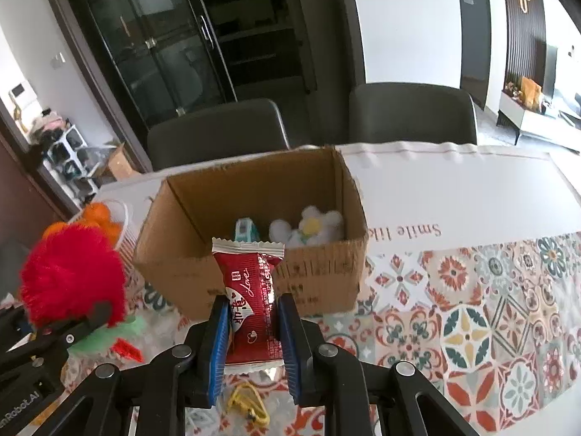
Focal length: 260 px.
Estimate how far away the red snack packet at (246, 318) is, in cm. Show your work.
Real size ~ 5.7 cm
Opposite edges: (245, 363), (248, 242)
Size in the image = sqrt((248 - 245)**2 + (363 - 242)**2) = 121 px
Distance from the camera = focal length * real size / size in the image = 260 * 5.7 / 121 = 12.2 cm
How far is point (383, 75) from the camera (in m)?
1.009
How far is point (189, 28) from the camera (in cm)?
102.1
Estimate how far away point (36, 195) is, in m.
1.466
